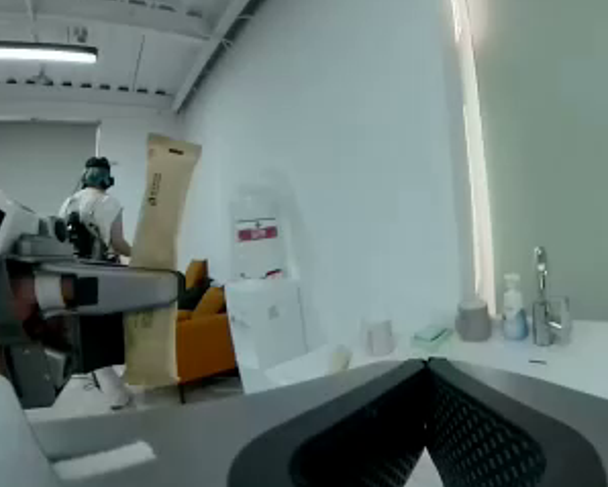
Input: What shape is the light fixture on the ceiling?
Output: Long and straight, like a bar
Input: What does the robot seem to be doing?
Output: It seems to be holding up a long tan paper packet with one gripper near a white sink counter.
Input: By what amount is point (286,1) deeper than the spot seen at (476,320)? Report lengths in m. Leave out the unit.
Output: 0.998
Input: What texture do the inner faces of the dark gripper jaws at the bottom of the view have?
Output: A grid of small raised bumps or holes
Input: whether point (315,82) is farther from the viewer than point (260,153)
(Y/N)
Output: N
